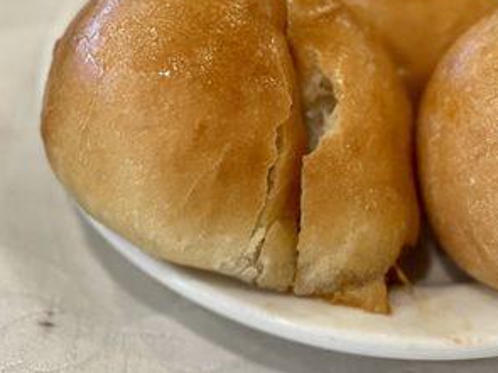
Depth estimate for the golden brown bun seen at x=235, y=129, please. about 31.8 cm
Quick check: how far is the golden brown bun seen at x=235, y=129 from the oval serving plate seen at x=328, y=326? about 4.5 cm
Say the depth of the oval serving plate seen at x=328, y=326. about 31.9 cm
